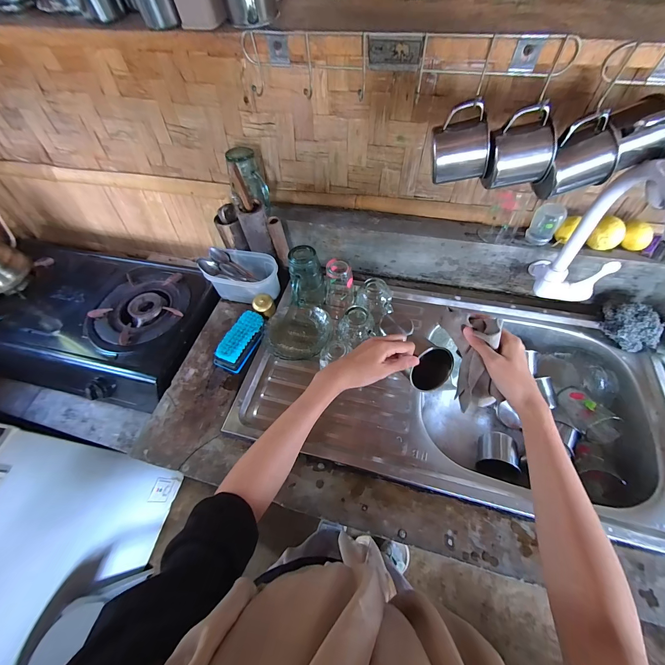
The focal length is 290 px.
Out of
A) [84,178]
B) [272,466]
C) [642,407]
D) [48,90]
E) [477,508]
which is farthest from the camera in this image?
[84,178]

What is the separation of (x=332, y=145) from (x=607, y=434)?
773 mm

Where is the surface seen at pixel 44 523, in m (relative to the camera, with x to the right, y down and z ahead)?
(-0.747, 0.496, 0.752)

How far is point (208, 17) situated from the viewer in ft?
1.12

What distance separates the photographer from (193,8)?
338 millimetres

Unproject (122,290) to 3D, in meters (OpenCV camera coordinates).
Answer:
(-0.543, -0.108, 0.751)

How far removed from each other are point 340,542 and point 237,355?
374 millimetres

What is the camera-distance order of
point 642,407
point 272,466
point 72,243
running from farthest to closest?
point 72,243, point 642,407, point 272,466

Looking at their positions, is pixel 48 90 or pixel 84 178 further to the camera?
pixel 84 178

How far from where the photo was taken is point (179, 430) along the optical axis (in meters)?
0.54

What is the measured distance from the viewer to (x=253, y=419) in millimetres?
535

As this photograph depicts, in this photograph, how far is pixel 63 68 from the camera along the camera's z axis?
597 millimetres

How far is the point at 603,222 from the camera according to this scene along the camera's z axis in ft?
1.71

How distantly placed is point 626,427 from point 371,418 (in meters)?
0.47

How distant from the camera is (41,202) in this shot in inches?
35.81

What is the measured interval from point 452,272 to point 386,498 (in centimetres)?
47.9

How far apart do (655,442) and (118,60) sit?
120.4cm

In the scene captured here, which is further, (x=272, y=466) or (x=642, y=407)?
(x=642, y=407)

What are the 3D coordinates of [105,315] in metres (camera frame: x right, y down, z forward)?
(-0.555, -0.041, 0.709)

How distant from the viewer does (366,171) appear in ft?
2.03

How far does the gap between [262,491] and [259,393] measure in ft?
0.76

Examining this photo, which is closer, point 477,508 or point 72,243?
point 477,508

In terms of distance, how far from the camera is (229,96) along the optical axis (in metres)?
0.57
